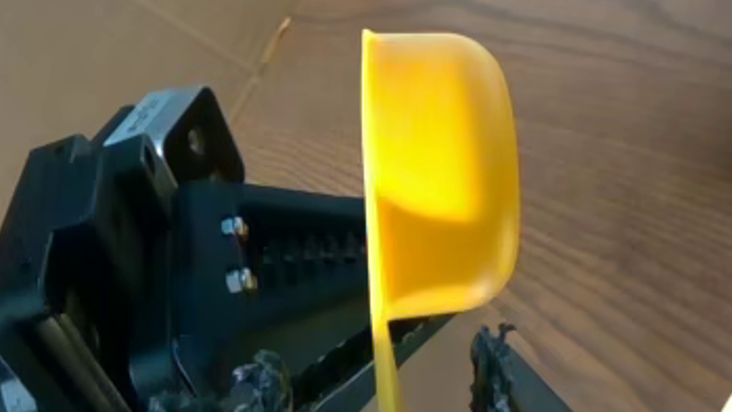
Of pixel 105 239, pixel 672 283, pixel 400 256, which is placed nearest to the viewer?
pixel 400 256

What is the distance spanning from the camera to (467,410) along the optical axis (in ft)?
1.366

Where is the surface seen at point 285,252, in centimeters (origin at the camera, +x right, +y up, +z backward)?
(-2.0, -1.1, -17.0)

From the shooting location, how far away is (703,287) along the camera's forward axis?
342 millimetres

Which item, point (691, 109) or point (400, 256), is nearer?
point (400, 256)

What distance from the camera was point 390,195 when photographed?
0.120 m

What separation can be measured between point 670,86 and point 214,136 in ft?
0.978

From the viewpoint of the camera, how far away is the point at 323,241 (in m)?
0.173

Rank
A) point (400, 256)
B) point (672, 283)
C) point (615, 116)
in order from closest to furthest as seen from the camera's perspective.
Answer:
1. point (400, 256)
2. point (672, 283)
3. point (615, 116)

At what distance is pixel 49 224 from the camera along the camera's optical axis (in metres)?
0.135

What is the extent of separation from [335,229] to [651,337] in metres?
0.243

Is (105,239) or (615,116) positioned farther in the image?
(615,116)

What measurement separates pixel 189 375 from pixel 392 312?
4.4 cm

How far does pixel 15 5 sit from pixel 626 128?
65.4cm

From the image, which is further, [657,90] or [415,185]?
[657,90]

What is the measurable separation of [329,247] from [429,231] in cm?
5.5

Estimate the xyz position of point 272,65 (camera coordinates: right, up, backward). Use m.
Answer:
(-0.119, 0.180, -0.860)

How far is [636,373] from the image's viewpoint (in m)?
0.350

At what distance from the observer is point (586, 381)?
0.368m

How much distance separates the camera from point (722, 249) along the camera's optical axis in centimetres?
34.2

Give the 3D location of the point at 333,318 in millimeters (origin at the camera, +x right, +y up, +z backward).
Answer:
(-7, -24, -148)

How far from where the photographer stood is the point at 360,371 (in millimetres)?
161

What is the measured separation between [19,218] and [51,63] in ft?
2.317
